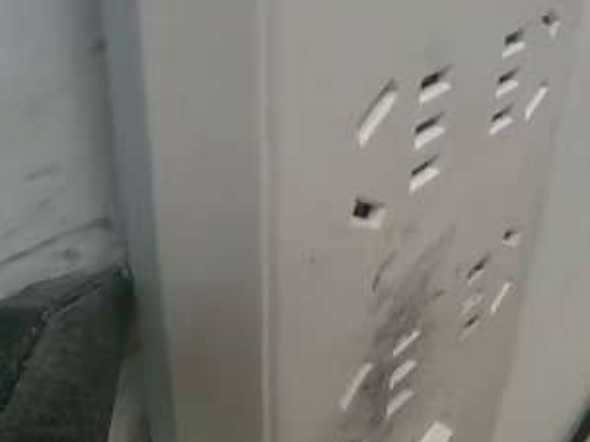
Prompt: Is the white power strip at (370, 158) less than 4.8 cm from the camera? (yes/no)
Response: No

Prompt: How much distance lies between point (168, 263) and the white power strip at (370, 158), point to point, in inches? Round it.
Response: 1 in

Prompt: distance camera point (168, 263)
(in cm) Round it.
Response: 9 cm

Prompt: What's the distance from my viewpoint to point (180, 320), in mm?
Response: 93 mm

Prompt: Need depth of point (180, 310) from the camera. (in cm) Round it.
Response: 9 cm

